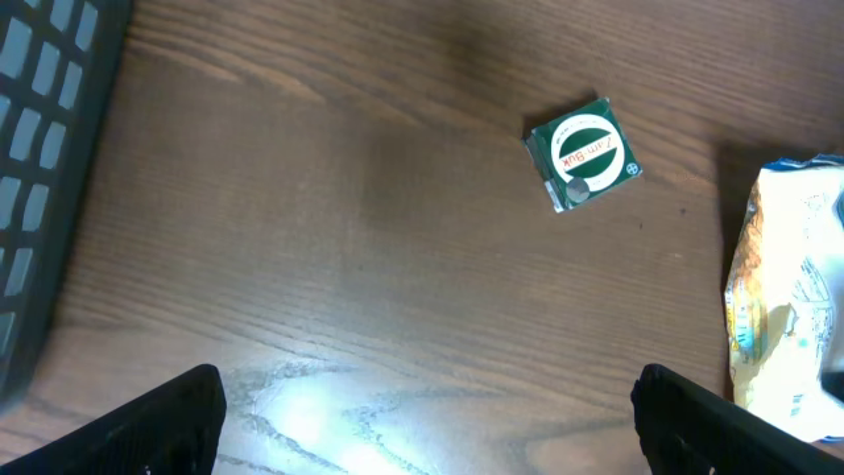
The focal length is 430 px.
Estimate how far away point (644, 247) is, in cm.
33.2
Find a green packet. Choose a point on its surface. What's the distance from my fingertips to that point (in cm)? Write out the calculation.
Where the fingertips would meet: pixel (421, 390), depth ≈ 9.5 cm
Green packet: pixel (582, 153), depth ≈ 30.6 cm
Forward = object depth - fingertip depth = 30.6 - 9.5 = 21.1 cm
Right of the fingertips ≈ 11.3 cm
Down from the fingertips ≈ -9.5 cm
Total distance = sqrt(forward^2 + right^2 + down^2) = sqrt(21.1^2 + 11.3^2 + (-9.5)^2) = 25.8 cm
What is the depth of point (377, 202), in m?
0.31
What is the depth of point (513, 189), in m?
0.32
